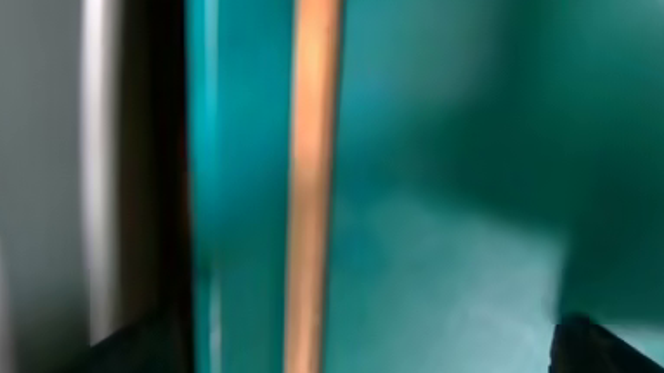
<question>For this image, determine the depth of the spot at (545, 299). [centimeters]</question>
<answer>Roughly 10.3 cm from the viewpoint.</answer>
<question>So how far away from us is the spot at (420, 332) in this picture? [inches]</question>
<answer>Its depth is about 4.5 in.</answer>
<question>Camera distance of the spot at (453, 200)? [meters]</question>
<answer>0.102 m or so.</answer>
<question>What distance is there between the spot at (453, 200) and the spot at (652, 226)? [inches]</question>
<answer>Best guess: 1.3 in.</answer>
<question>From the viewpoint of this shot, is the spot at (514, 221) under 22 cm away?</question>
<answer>yes</answer>
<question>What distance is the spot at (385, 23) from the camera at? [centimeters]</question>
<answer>Looks like 9.4 cm.</answer>
